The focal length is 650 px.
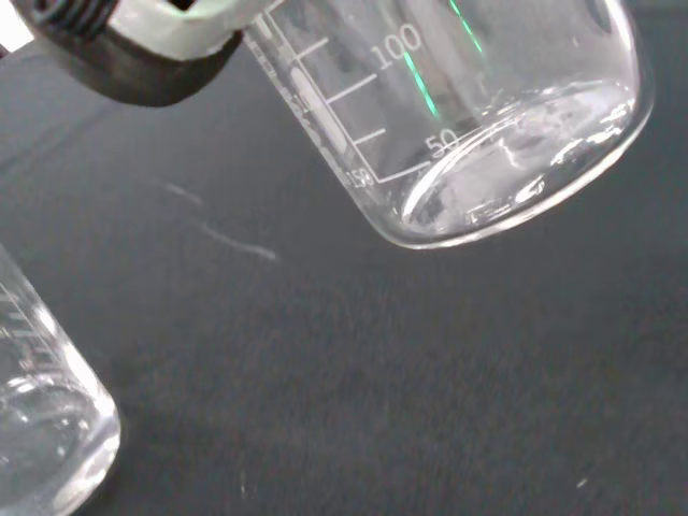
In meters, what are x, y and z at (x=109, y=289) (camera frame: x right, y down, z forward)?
(-0.113, 0.015, 0.313)

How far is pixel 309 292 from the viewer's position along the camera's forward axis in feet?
0.899

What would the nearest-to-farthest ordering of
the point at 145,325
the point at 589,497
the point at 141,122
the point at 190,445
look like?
the point at 589,497 → the point at 190,445 → the point at 145,325 → the point at 141,122

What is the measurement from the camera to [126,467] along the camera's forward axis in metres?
0.224

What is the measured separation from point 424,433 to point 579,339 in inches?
2.44

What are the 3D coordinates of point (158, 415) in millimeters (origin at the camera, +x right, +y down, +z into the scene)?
(-68, 57, 240)

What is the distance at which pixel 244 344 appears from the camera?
0.259 m

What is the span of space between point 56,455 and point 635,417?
7.16 inches

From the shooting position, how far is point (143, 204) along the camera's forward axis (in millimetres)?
371

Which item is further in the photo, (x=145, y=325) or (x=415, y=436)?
(x=145, y=325)

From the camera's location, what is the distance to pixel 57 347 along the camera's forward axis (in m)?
0.231

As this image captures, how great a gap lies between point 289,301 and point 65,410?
3.64 inches

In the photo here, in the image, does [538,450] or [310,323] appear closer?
[538,450]

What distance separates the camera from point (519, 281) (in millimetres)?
248

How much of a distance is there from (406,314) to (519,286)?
1.71 inches

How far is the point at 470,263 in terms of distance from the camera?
10.36 inches

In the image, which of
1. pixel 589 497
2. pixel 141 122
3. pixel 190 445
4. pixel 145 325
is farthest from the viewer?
pixel 141 122

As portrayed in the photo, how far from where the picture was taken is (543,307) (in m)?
0.235

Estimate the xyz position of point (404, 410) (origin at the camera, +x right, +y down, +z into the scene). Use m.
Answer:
(0.019, 0.049, 0.214)

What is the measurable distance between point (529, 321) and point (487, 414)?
0.138 ft

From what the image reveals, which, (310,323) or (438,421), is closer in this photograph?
(438,421)

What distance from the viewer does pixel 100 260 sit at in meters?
0.335

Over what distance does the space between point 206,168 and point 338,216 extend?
113 millimetres
